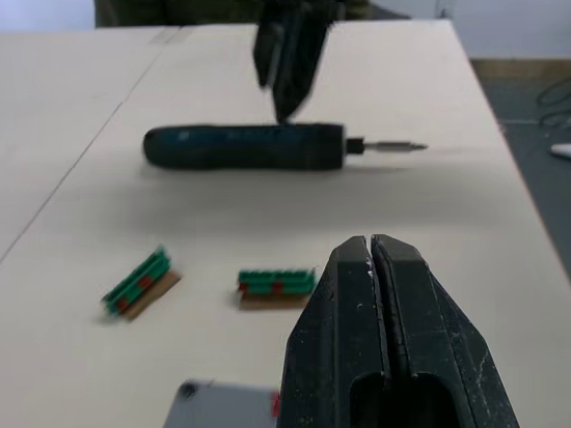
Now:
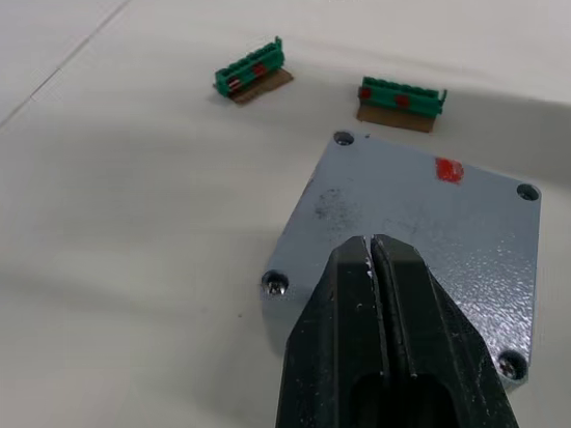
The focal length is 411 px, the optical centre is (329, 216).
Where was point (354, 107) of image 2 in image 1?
[237, 298]
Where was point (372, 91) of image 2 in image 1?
[248, 284]
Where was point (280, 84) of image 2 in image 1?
[169, 287]
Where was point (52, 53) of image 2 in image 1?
out of view
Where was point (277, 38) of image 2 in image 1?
[160, 246]
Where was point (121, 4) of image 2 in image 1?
[21, 230]
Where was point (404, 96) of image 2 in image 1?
[276, 283]
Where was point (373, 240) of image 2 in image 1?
on the gripper
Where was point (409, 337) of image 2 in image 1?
on the gripper
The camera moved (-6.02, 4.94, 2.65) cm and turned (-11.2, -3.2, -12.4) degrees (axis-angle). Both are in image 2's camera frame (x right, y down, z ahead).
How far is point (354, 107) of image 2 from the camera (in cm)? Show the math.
Match in image 1: (237, 298)
Lens distortion: small
Without the rotation = (237, 298) rotated by (11.2, 3.2, 12.4) degrees = (255, 198)
Shift in x = 255 - 354 = -99 px
Pixels from centre = 255 - 329 = -74 px
Depth = (focal length · move right - pixels from centre · move ahead) / shift = (411 · (-6.02) - (-74) · 2.65) / (-99) = (-2474.22 - (-196.1)) / (-99) = -2278.12 / (-99) = 23.0 cm
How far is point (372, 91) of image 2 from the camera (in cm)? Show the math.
Match in image 1: (248, 284)
Lens distortion: small
Without the rotation = (248, 284) rotated by (11.2, 3.2, 12.4) degrees = (268, 187)
Shift in x = 268 - 372 = -104 px
Pixels from centre = 268 - 329 = -61 px
Depth = (focal length · move right - pixels from centre · move ahead) / shift = (411 · (-6.02) - (-61) · 2.65) / (-104) = (-2474.22 - (-161.65)) / (-104) = -2312.57 / (-104) = 22.2 cm
